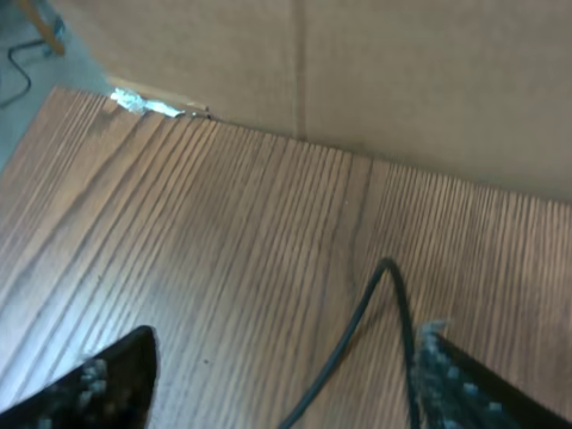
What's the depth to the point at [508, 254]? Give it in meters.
0.228 m
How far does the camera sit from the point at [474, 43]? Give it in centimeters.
15.8 cm
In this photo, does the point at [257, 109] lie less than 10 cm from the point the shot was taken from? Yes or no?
No
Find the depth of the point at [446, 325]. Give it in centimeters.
21.7 cm
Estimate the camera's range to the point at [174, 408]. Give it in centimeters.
21.7 cm
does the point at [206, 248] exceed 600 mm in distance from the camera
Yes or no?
No
